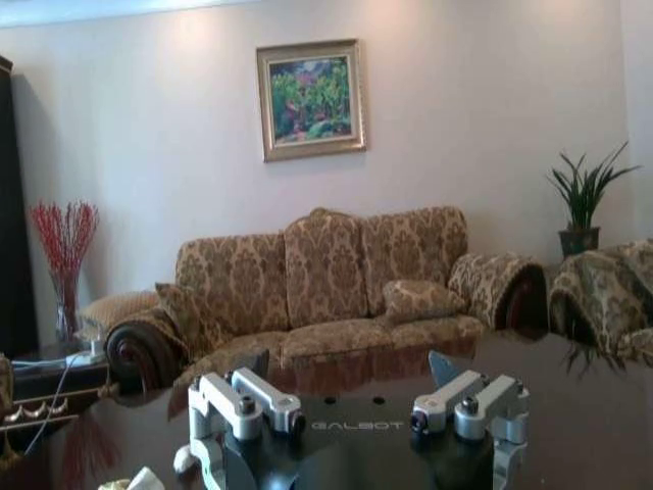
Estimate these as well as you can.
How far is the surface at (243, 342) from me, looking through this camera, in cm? The depth is 192 cm.
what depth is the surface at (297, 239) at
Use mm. Roughly 2311 mm.
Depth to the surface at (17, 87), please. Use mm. Around 2450 mm.
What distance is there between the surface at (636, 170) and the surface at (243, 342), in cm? Roughly 315 cm.
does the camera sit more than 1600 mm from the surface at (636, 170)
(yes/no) Yes
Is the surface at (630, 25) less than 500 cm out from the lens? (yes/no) Yes
